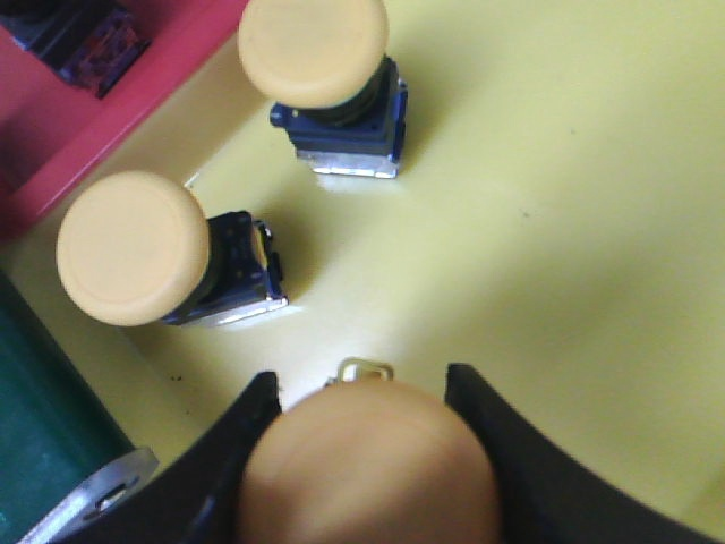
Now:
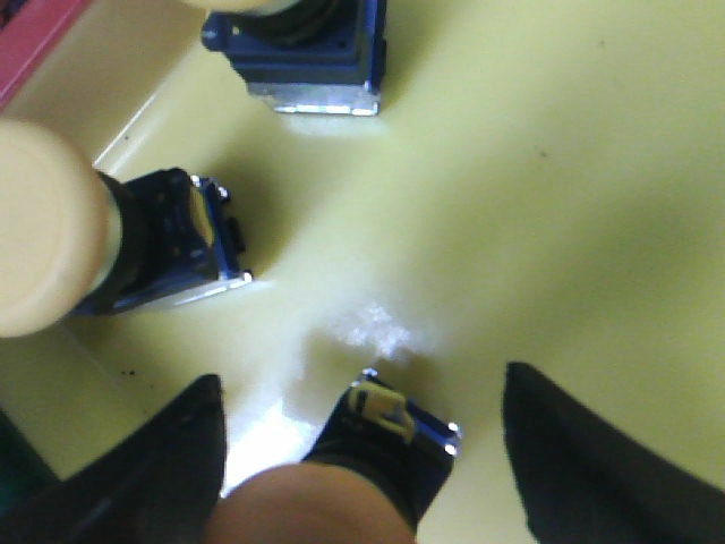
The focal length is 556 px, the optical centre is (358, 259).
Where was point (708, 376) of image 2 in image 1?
[653, 398]
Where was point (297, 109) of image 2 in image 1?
[331, 171]
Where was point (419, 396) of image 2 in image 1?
hidden
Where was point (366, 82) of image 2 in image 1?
[389, 154]
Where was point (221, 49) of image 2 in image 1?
[283, 126]
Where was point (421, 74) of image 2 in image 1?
[431, 148]
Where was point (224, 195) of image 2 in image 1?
[269, 234]
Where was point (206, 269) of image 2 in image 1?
[261, 288]
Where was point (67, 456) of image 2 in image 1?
[137, 434]
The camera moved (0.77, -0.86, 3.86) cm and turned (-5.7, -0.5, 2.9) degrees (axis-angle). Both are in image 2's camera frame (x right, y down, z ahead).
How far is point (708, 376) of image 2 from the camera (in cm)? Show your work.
In image 1: (653, 398)
Lens distortion: small
Corrected for the turn = (653, 398) rotated by (5.7, 0.5, -2.9) degrees = (659, 326)
Shift in y = 326 − 376 = -50 px
Pixels from centre = 326 − 259 = 67 px
Depth = (focal length × move down − pixels from centre × move ahead) ÷ shift = (556 × (-0.86) − 67 × 3.86) ÷ (-50) = (-478.16 − 258.62) ÷ (-50) = -736.78 ÷ (-50) = 14.7 cm
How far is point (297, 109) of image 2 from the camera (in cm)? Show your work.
In image 1: (331, 171)
Lens distortion: small
Corrected for the turn = (331, 171) rotated by (5.7, 0.5, -2.9) degrees = (329, 115)
Shift in x = 329 − 297 = 32 px
Pixels from centre = 329 − 358 = -29 px
Depth = (focal length × move right − pixels from centre × move ahead) ÷ shift = (556 × 0.77 − (-29) × 3.86) ÷ 32 = (428.12 − (-111.94)) ÷ 32 = 540.06 ÷ 32 = 16.9 cm
